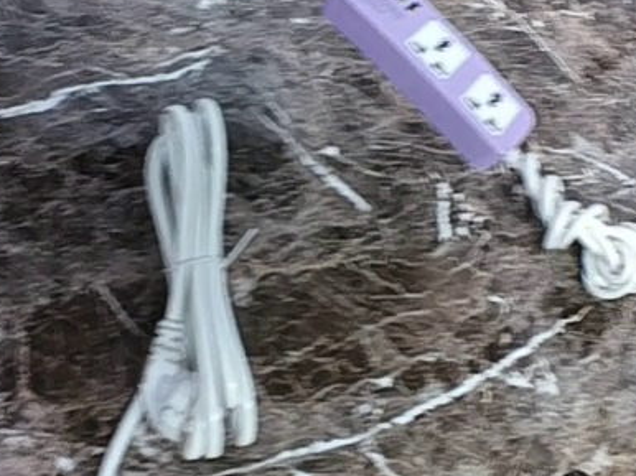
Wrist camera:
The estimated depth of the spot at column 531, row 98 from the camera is 406 millimeters.
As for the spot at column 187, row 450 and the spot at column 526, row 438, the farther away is the spot at column 526, row 438.
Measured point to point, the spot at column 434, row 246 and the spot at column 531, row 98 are 157 millimeters apart.
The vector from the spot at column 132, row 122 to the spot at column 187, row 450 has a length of 179 millimeters.
